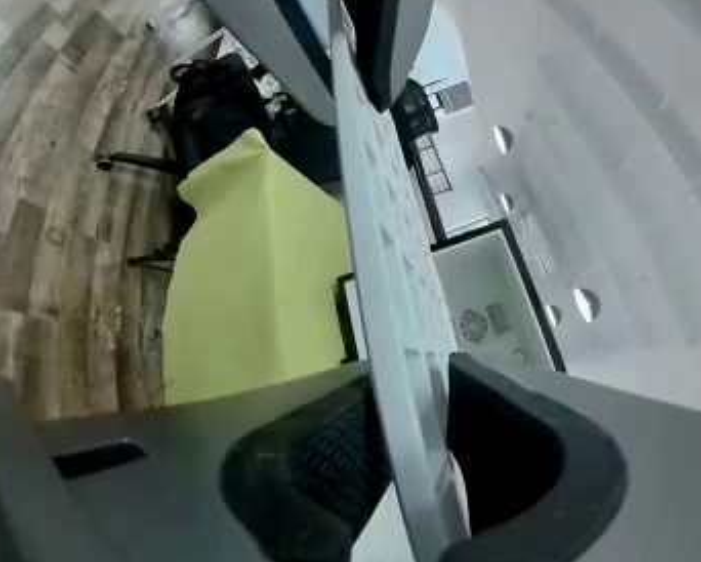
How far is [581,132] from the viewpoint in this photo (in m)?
3.267

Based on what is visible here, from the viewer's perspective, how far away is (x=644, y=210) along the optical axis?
2.690 metres

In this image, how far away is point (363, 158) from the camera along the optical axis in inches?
4.03

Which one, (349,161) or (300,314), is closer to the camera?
(349,161)

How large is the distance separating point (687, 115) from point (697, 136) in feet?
0.780

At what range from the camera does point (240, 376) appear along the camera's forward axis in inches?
25.61

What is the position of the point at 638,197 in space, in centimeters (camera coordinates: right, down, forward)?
(354.7, -86.1, 271.1)

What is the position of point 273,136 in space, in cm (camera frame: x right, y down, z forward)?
(-31.3, -52.9, 111.7)

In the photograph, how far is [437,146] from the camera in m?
5.289

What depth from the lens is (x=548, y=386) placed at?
7.4 centimetres

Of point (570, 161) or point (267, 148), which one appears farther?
point (570, 161)

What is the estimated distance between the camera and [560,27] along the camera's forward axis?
2562 millimetres

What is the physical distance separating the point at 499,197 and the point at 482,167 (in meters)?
0.670

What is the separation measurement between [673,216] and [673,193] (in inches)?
11.39

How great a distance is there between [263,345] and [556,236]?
17.587 feet

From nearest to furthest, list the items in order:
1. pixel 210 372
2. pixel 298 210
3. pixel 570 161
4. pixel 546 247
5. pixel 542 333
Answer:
1. pixel 542 333
2. pixel 210 372
3. pixel 298 210
4. pixel 570 161
5. pixel 546 247

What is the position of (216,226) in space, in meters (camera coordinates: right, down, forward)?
(-0.324, -0.118, 0.745)

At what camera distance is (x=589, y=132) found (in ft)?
10.155

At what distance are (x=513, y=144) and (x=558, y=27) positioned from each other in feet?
7.599

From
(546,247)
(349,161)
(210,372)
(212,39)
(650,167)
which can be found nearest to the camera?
(349,161)

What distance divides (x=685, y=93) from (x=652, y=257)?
218.9 centimetres

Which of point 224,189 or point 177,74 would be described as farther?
point 177,74

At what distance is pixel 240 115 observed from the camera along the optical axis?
0.978 metres
